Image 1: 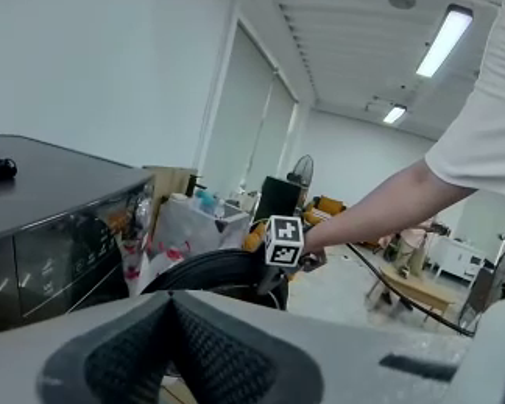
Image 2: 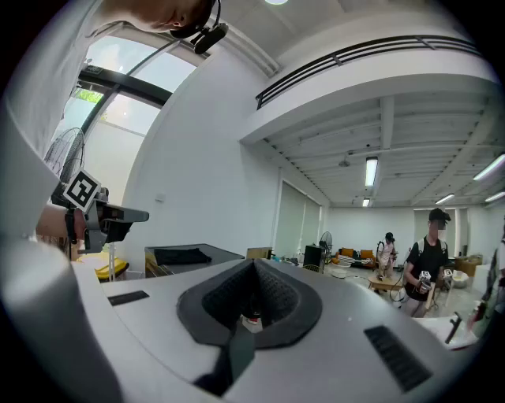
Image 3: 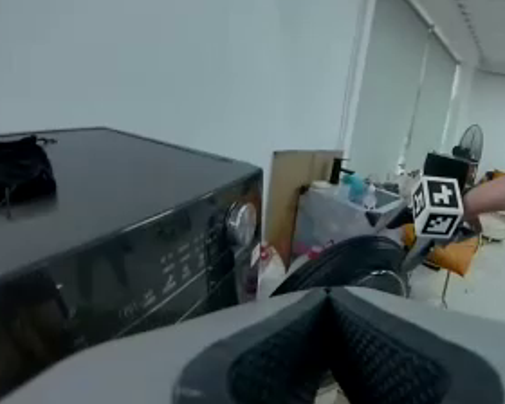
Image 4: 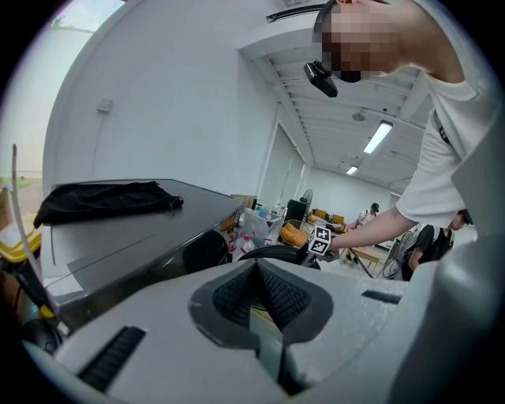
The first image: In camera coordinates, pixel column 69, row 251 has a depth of 0.198 m.
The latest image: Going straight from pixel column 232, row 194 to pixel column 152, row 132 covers 1.109 m.
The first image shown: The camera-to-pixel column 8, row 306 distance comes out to 0.121 m.
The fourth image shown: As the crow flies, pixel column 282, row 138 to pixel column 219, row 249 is 2.957 m.
